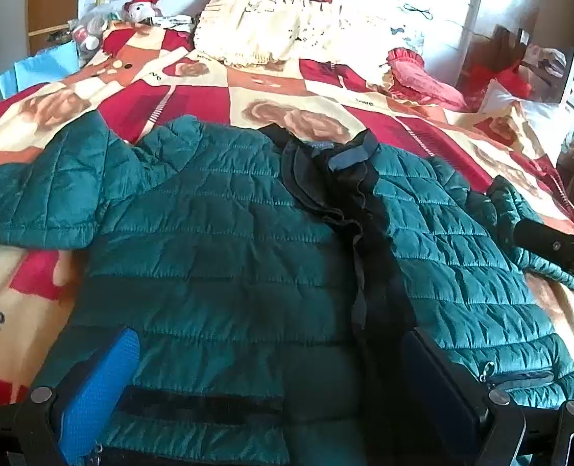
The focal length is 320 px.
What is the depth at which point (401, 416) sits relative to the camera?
15.5 cm

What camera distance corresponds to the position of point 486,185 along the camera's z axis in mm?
491

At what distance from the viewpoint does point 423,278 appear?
0.256 metres

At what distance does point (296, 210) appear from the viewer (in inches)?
11.83

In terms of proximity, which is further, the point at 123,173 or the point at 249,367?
the point at 123,173

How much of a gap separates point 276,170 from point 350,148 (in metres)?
0.118

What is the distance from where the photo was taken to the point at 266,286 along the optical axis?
220mm

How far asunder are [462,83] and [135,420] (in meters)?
1.615

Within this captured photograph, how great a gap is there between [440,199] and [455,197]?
0.103 ft

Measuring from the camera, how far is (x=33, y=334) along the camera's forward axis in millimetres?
174

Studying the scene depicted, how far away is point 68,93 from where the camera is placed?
0.498 meters

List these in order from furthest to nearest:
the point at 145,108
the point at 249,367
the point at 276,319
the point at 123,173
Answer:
the point at 145,108 > the point at 123,173 > the point at 276,319 > the point at 249,367

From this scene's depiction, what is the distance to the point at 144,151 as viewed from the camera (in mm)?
346

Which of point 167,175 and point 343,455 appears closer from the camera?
point 343,455

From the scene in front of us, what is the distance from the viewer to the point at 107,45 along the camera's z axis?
78.3 cm

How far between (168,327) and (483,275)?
299 millimetres

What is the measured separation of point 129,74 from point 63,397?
2.656 feet

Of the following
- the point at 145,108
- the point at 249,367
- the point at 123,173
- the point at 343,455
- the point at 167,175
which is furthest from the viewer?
the point at 145,108

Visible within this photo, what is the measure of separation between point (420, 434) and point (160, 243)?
0.744 ft

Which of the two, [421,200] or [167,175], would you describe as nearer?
[167,175]

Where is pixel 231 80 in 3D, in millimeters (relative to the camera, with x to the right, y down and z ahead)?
(-134, -383, 714)

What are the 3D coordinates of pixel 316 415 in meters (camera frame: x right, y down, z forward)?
(0.018, 0.100, 0.153)

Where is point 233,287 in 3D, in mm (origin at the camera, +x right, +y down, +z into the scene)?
(-37, 38, 216)
